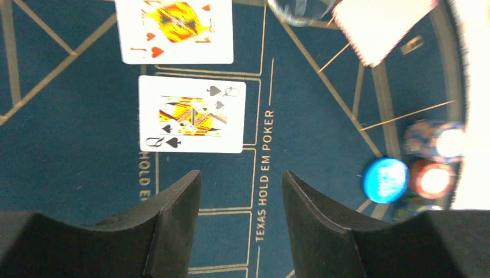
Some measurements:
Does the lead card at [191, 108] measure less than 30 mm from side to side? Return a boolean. False
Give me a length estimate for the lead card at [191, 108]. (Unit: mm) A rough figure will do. 89
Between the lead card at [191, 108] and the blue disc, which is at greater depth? blue disc
